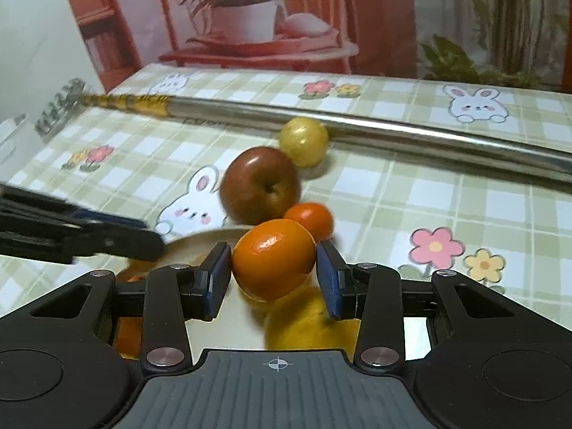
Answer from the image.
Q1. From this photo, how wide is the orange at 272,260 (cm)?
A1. Around 3.6 cm

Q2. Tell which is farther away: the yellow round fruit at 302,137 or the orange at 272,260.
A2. The yellow round fruit

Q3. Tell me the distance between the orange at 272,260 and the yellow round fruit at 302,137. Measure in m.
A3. Around 0.204 m

